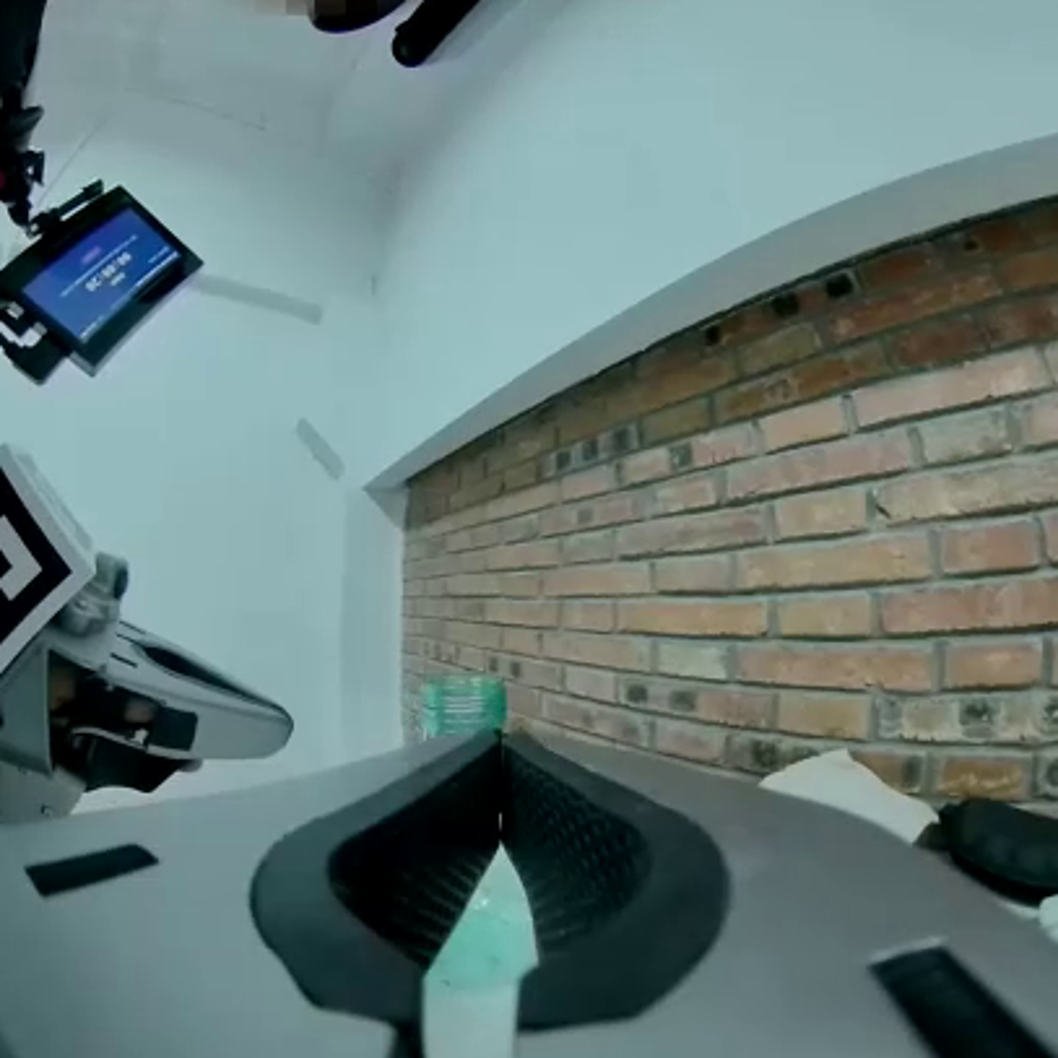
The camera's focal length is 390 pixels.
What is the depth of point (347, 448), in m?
1.304
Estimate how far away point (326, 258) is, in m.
1.333
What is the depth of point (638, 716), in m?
0.549
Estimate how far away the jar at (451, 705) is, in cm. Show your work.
True size ≈ 5.8 cm
Edge pixels: (422, 705), (505, 705)
Apparent size = 505 - 422 = 83 px
Depth = focal length × true size / apparent size = 390 × 5.8 / 83 = 27.3 cm
